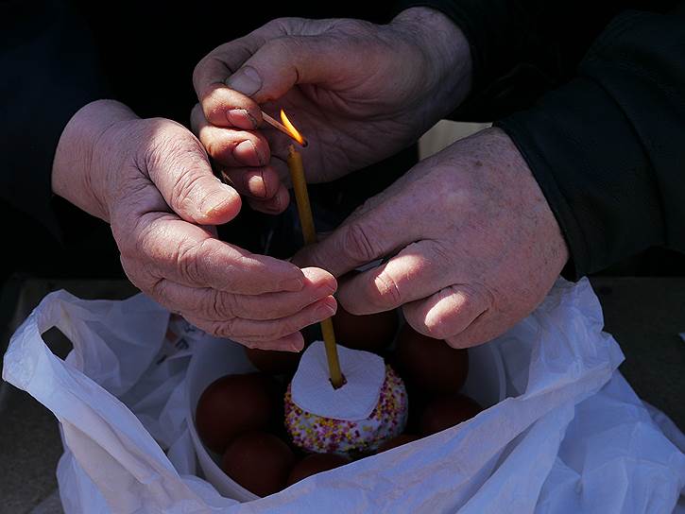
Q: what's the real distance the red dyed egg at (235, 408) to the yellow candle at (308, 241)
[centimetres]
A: 11.9 cm
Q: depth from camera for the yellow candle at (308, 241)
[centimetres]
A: 61.0 cm
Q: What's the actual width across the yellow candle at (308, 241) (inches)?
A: 0.2 in
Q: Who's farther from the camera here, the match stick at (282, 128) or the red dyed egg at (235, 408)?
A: The red dyed egg
